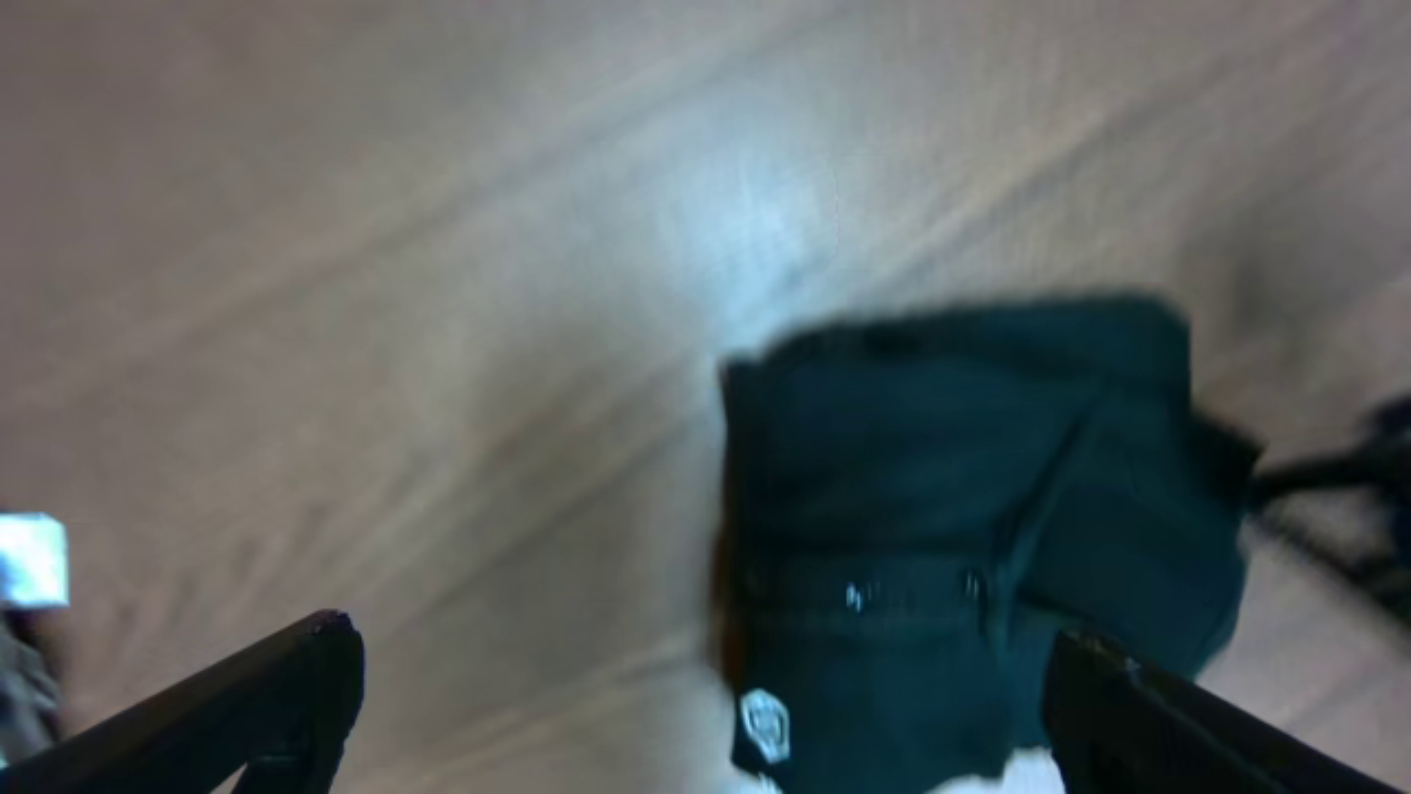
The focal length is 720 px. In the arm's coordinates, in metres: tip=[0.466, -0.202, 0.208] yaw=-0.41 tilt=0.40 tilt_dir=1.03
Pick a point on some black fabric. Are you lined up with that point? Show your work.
Black fabric: at (986, 481)
Spot straight below the gripper: (678, 445)
Gap right in the picture ≈ 0.127 m
Gap up in the picture ≈ -0.012 m
Picture right, in the arm's axes = (cos(yaw), sin(yaw)) = (cos(-0.41), sin(-0.41)) = (0.917, -0.399)
Picture up, in the arm's axes = (-sin(yaw), cos(yaw)) = (0.399, 0.917)
Move = gap right × picture right + gap up × picture up = 0.127 × (0.917, -0.399) + (-0.012) × (0.399, 0.917) = (0.112, -0.062) m
Target = tip + move = (0.466, -0.202) + (0.112, -0.062) = (0.578, -0.264) m
Length of the move = √(0.112² + (-0.062)²) = 0.128 m
Lined up (within 0.02 m)? 0.128 ≥ 0.02, so no
